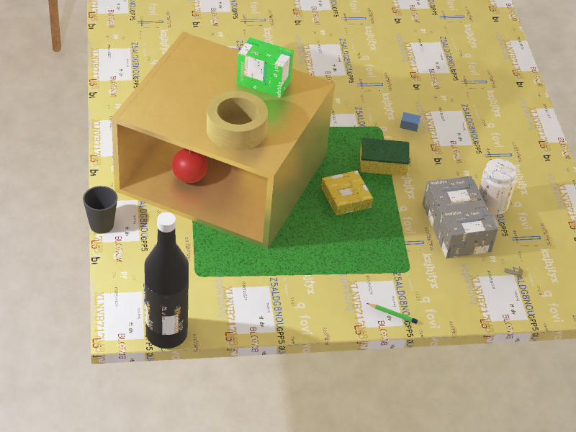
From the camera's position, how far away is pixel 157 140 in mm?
2601

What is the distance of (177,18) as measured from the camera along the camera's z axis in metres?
2.91

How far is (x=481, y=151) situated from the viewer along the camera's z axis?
8.746 feet

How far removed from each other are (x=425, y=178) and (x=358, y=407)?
807mm

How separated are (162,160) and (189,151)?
95mm

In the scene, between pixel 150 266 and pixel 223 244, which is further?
pixel 223 244

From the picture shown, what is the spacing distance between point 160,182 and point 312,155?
0.31m

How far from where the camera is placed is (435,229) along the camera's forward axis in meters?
2.48

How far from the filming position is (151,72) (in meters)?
2.46

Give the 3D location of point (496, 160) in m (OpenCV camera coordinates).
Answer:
(0.418, -0.112, 2.498)

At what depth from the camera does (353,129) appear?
268.5cm

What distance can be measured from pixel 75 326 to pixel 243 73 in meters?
1.13

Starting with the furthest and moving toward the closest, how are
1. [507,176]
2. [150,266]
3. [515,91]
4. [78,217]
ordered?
[78,217]
[515,91]
[507,176]
[150,266]

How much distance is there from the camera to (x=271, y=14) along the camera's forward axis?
2947 mm

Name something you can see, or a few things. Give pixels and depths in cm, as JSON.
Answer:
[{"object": "cup", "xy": [100, 208], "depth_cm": 244.2}, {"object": "sponge", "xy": [384, 157], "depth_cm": 257.3}]

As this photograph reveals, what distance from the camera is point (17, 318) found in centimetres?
328.5

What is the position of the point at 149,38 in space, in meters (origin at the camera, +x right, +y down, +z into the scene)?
(-0.317, -0.406, 2.852)

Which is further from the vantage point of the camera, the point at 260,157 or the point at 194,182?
the point at 194,182
